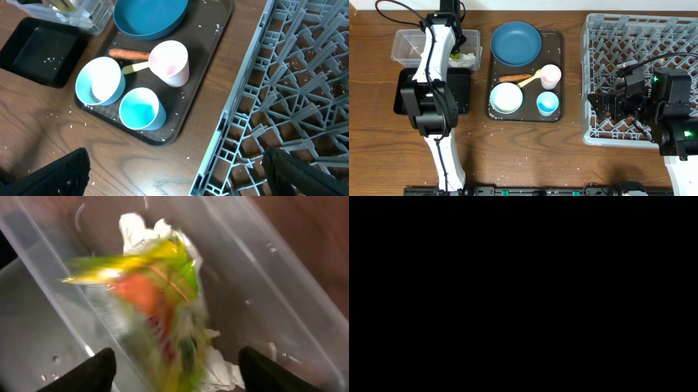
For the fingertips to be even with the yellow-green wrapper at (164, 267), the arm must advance 8.0 cm.
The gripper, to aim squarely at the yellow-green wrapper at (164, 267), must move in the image up.
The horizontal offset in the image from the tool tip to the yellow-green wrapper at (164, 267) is 0.9 cm left.
